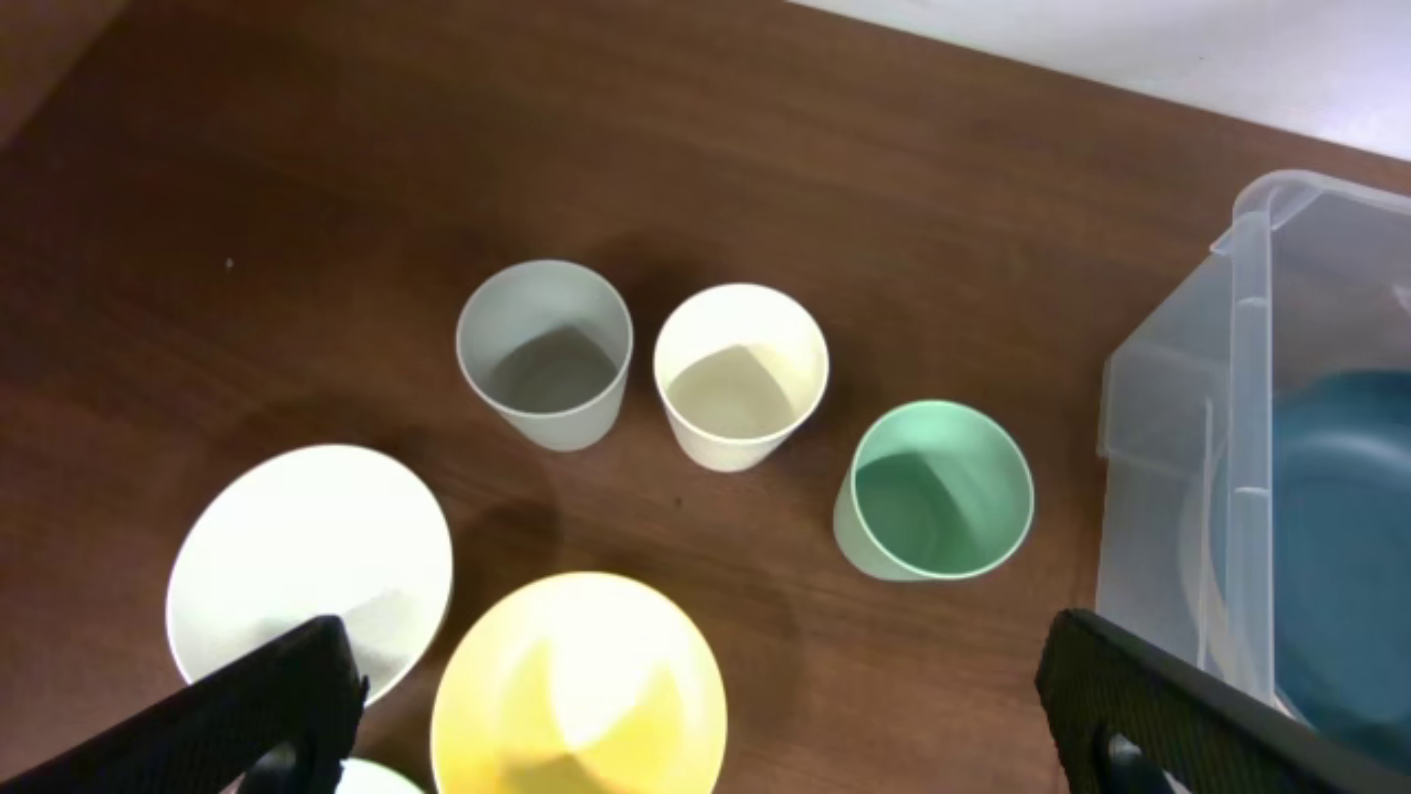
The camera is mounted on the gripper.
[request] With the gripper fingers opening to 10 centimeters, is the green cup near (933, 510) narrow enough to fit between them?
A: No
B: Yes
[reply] B
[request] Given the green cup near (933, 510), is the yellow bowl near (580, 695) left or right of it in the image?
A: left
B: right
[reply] A
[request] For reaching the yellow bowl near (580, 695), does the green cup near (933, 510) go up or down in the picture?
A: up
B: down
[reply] B
